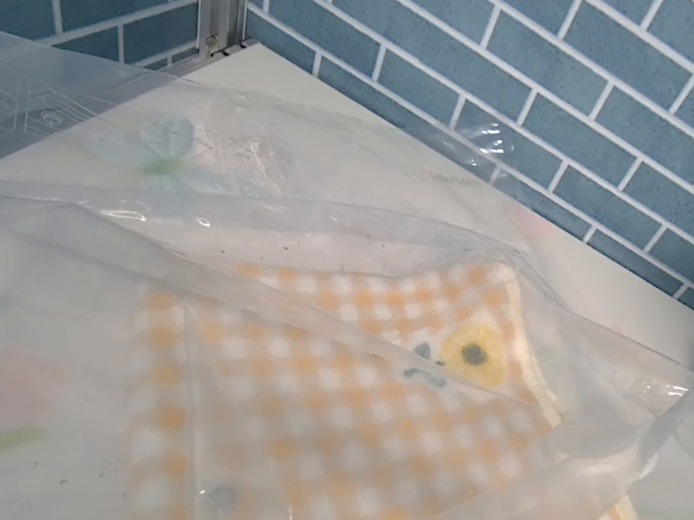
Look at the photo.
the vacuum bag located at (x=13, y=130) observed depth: 42.3 cm.
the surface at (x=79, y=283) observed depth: 33.2 cm.
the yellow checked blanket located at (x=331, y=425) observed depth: 28.6 cm.
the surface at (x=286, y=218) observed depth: 41.4 cm.
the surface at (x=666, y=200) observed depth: 49.5 cm.
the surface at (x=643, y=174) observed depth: 49.7 cm.
